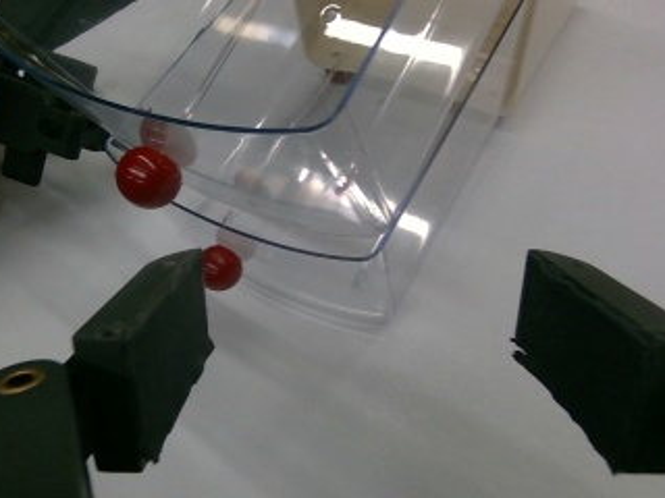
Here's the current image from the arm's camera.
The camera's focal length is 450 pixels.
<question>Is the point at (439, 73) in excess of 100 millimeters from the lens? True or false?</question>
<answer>True.</answer>
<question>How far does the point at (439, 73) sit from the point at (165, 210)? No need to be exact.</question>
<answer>Around 174 millimeters.</answer>
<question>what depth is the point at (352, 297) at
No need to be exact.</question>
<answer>The point at (352, 297) sits about 193 millimeters away.</answer>
